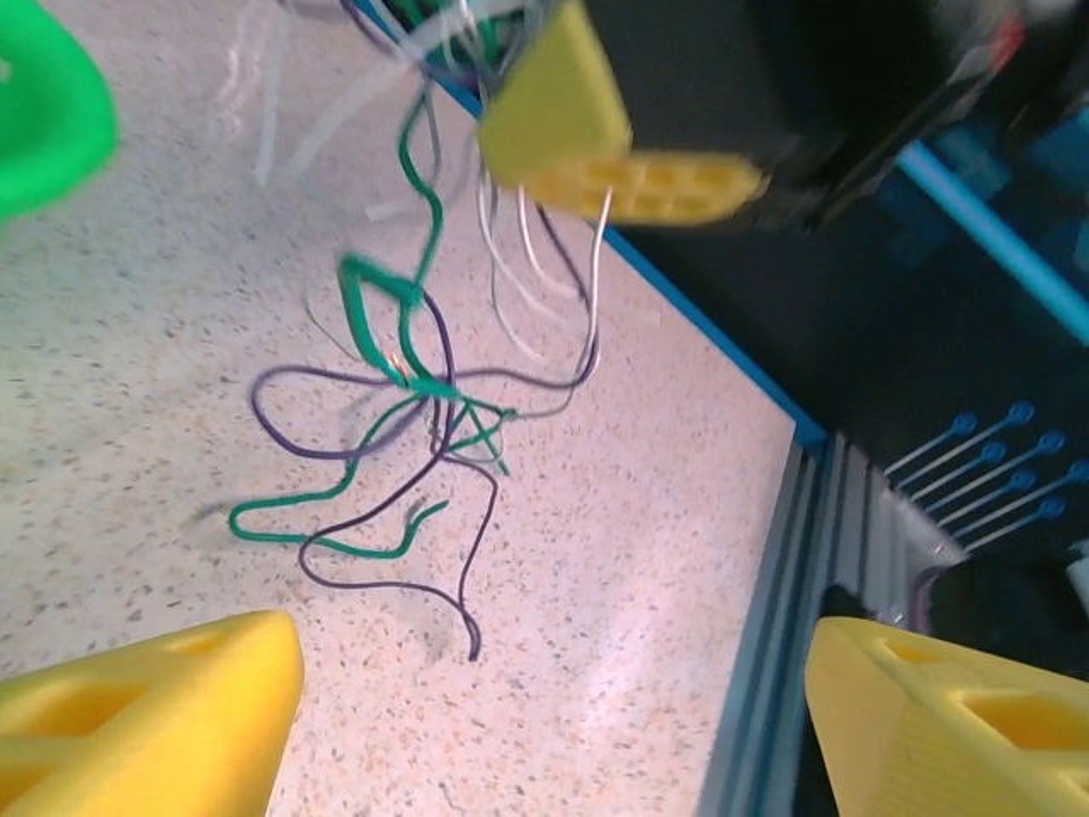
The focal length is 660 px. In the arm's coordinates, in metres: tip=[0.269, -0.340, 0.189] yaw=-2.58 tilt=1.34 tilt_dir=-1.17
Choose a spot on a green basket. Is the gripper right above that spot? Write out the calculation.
Green basket: at (58, 123)
Going straight down, the gripper lands: below the image
Offset right in the image ≈ -0.138 m
Offset up in the image ≈ 0.164 m
Image right, in the arm's axes = (cos(yaw), sin(yaw)) = (cos(-2.58), sin(-2.58)) = (-0.846, -0.533)
Image up, in the arm's axes = (-sin(yaw), cos(yaw)) = (0.533, -0.846)
Move = offset right · image right + offset up · image up = -0.138 · (-0.846, -0.533) + 0.164 · (0.533, -0.846) = (0.204, -0.065) m
Goal = tip + move = (0.269, -0.340) + (0.204, -0.065) = (0.473, -0.405) m
Length of the move = √(0.204² + (-0.065)²) = 0.214 m
Lined up (within 0.02 m)? 0.214 ≥ 0.02, so no
